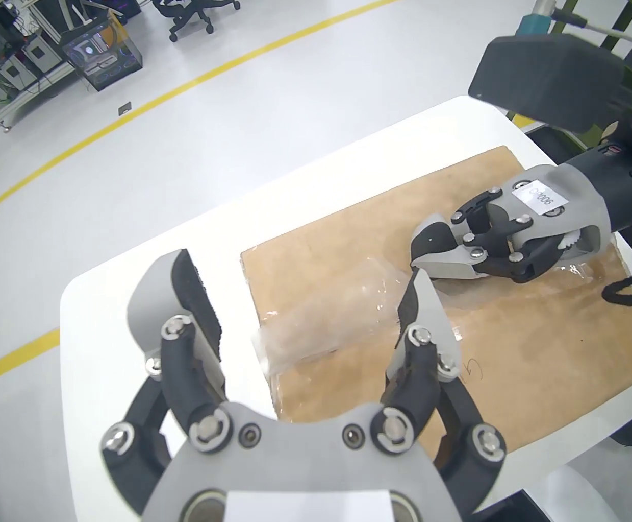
Input: How far away does point <89, 195> sit from the point where this was shot? Tell me briefly.
Output: Somewhere near 145 centimetres.
Input: please estimate depth for point <282, 157>
Tell me briefly.
Output: Approximately 133 centimetres.
Input: Is point <149, 29> farther from the camera than point <303, 16>, or is it the other way around? Answer in a sentence.
Output: I'd go with point <149, 29>.
Input: Could you check which is nearer to the camera, point <288, 203> or point <512, 440>? Answer in a sentence.
Output: It's point <512, 440>.
Input: Tell me how far into the scene point <327, 314> sits, measured from the camera. Tell me briefly.
Output: Close to 22 centimetres.
